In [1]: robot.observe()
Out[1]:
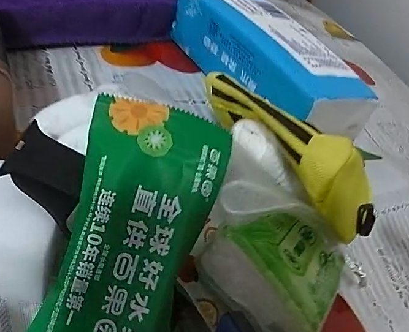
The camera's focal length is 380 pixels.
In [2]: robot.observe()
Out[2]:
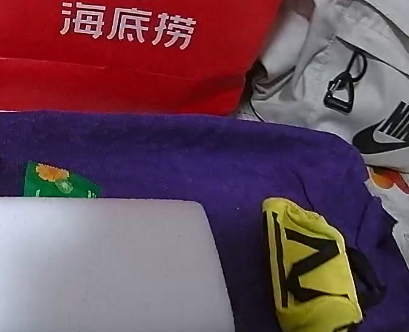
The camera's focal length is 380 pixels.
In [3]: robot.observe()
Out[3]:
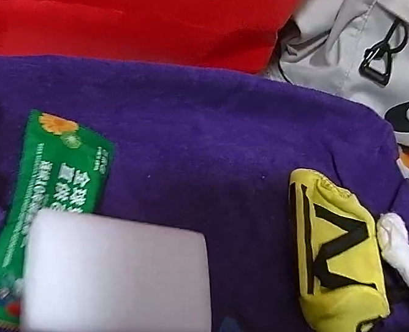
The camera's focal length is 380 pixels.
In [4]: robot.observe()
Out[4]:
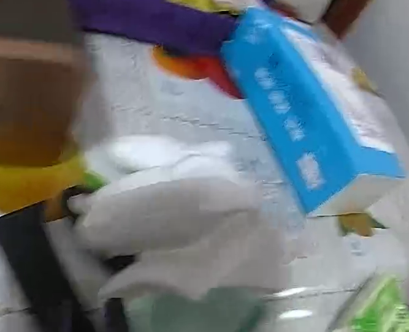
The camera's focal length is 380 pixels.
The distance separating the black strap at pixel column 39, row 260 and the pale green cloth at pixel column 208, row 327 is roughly 3.2 inches.
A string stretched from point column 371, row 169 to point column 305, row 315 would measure 3.8 inches.
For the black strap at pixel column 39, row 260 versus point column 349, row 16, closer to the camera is the black strap at pixel column 39, row 260.
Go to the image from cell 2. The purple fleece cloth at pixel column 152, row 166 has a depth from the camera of 11.1 inches.
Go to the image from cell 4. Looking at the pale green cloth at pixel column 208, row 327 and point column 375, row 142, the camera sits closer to the pale green cloth at pixel column 208, row 327.
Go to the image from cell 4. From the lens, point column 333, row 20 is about 30.8 inches away.
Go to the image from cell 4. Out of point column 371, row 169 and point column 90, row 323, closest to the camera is point column 90, row 323.
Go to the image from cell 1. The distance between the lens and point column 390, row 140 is 13.4 inches.
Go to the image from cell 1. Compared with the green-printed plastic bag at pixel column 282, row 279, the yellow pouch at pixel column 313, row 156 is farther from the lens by 0.8 inches.
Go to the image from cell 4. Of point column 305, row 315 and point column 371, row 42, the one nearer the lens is point column 305, row 315.
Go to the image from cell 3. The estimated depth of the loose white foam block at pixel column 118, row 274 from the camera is 5.6 inches.
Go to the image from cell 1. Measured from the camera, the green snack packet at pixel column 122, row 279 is 4.7 inches away.
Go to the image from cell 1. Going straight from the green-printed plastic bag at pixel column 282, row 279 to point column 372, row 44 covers 28.0 inches.
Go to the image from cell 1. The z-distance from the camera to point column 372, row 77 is 17.7 inches.
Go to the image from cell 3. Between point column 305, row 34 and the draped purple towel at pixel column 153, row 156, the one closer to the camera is the draped purple towel at pixel column 153, row 156.
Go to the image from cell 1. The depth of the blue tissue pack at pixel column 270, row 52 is 9.2 inches.
